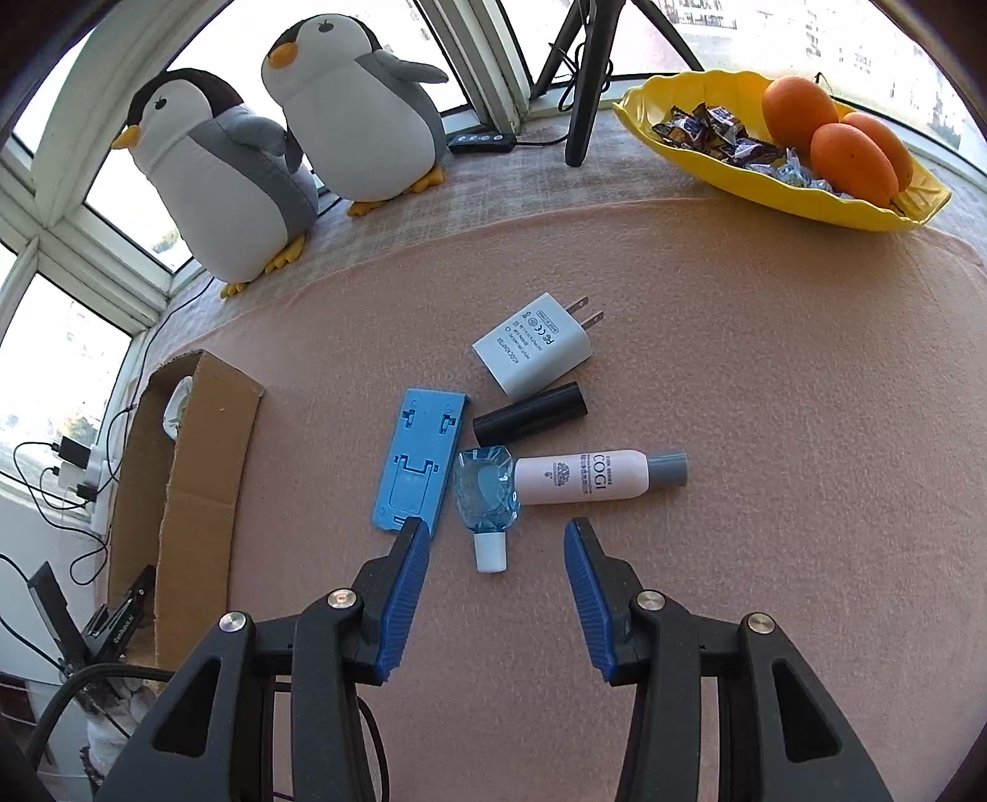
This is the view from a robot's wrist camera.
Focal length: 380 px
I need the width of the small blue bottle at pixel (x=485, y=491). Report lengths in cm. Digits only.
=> 2.7
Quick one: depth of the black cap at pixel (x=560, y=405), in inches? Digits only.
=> 6.5
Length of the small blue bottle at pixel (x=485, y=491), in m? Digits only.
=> 0.055
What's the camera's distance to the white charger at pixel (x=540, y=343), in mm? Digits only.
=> 170
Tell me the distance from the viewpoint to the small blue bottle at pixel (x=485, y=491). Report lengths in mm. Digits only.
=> 164
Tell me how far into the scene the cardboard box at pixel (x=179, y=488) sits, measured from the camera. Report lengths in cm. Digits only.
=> 18.3
